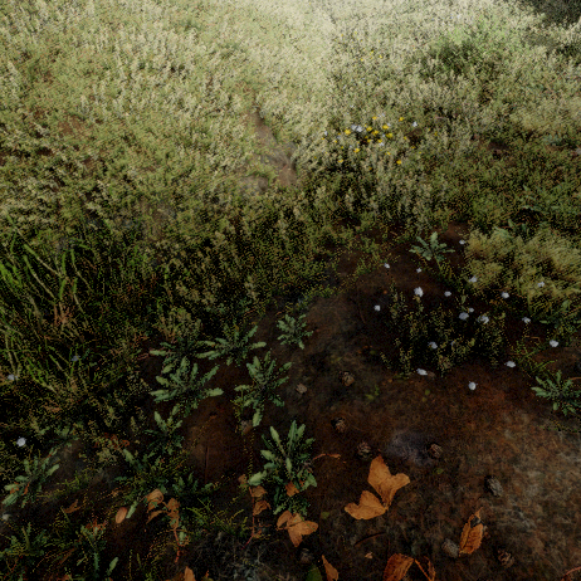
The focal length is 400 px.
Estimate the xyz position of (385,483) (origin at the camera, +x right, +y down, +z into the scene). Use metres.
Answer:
(0.34, 0.70, 1.55)

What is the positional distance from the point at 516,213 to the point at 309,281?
1307 millimetres

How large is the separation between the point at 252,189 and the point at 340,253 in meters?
0.78

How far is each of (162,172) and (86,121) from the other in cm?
68

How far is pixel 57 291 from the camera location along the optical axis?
2.21 m

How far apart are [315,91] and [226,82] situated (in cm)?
132

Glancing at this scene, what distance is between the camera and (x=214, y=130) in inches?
111

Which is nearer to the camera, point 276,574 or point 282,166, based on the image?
point 276,574

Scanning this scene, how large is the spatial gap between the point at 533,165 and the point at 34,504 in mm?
3553

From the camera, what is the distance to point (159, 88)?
271 centimetres

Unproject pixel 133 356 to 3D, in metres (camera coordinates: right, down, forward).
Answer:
(-0.86, 0.36, 2.17)

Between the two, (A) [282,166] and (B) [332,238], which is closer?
(B) [332,238]

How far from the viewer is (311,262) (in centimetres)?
237

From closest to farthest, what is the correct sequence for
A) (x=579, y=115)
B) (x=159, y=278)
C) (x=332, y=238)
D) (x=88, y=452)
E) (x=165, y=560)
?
(x=165, y=560) → (x=88, y=452) → (x=159, y=278) → (x=332, y=238) → (x=579, y=115)

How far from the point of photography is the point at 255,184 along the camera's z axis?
2.73 m

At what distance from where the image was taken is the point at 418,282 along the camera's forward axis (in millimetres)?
2279

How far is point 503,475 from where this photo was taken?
5.01ft

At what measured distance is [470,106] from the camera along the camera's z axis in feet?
11.5

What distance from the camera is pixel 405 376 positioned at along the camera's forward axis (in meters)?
1.86

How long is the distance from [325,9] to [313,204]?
7872 mm

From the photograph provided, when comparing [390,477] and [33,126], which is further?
[33,126]

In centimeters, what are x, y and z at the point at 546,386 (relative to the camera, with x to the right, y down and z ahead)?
(100, 37, 167)

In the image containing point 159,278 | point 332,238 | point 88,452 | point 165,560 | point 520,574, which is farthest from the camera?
point 332,238
